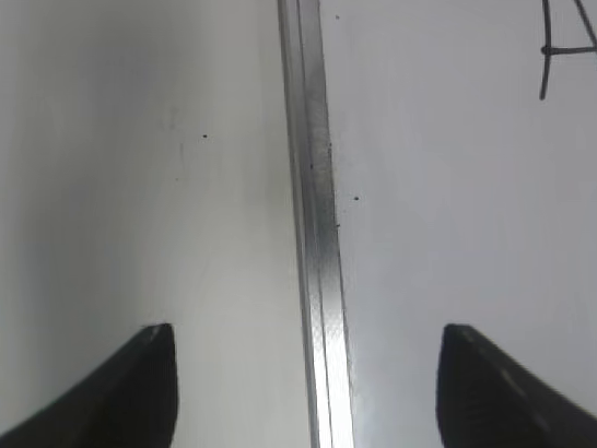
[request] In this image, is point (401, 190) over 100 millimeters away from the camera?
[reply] yes
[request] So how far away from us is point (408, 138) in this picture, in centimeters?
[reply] roughly 26.4 centimeters
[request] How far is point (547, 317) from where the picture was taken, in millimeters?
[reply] roughly 269 millimeters
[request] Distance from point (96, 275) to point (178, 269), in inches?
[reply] roughly 1.5 inches
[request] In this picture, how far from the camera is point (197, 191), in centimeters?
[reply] roughly 25.9 centimeters
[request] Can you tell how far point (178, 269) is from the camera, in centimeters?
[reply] roughly 25.8 centimeters
